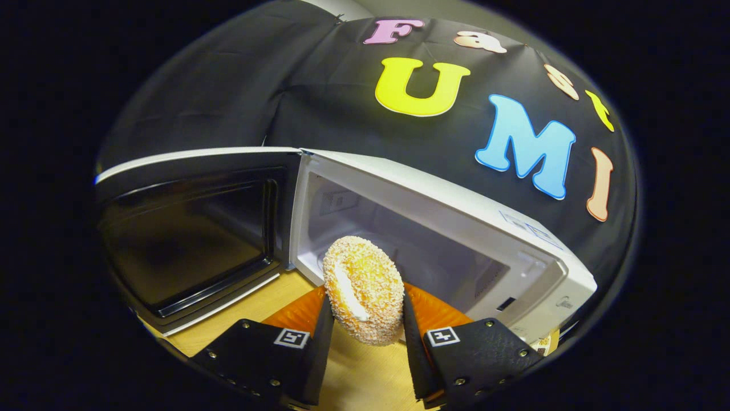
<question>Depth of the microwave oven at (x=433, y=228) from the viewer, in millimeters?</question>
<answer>151 mm</answer>
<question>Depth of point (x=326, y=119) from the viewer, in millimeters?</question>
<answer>651 mm</answer>
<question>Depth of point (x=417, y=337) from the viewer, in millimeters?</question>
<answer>68 mm</answer>
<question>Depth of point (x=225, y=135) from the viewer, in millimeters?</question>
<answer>763 mm</answer>
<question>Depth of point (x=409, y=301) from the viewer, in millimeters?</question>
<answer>108 mm</answer>
